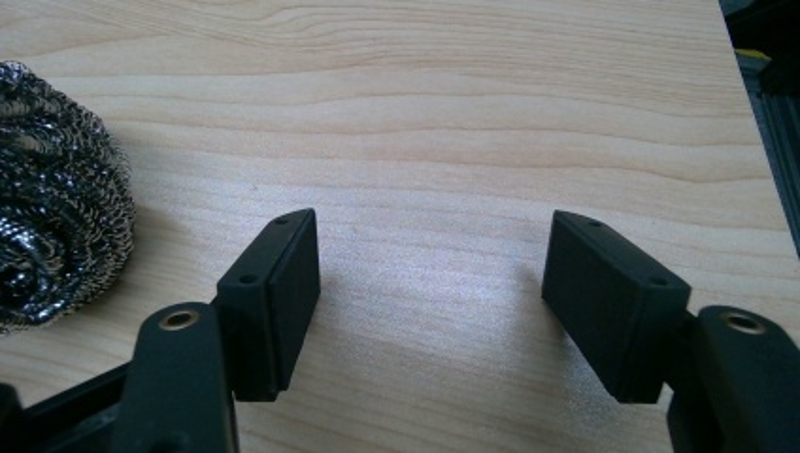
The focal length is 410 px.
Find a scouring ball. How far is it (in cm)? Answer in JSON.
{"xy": [51, 189], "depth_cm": 8.3}
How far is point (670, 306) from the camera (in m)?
0.065
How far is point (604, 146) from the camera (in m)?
0.134
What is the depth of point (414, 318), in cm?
10.8
